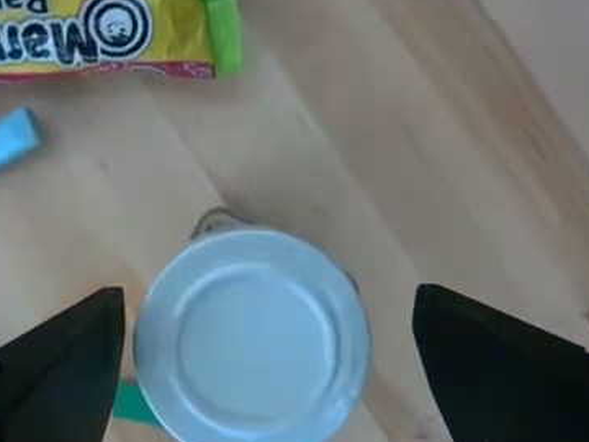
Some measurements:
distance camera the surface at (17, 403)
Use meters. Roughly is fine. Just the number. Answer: 0.06
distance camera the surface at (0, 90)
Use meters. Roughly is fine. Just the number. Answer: 0.19
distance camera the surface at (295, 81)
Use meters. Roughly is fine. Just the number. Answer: 0.20
